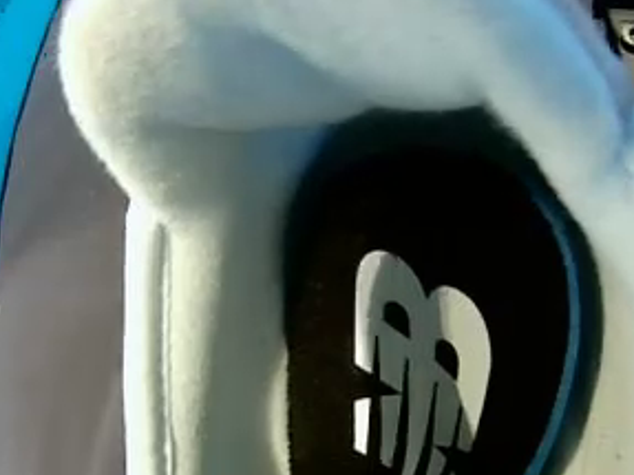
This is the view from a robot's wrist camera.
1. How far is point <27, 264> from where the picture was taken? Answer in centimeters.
About 22.6 centimeters.
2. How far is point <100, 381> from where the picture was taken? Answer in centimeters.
About 17.9 centimeters.
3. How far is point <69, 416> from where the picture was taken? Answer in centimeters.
About 18.5 centimeters.
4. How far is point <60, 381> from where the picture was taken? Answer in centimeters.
About 19.2 centimeters.
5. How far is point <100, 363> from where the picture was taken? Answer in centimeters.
About 18.1 centimeters.
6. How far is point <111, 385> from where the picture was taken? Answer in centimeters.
About 17.6 centimeters.
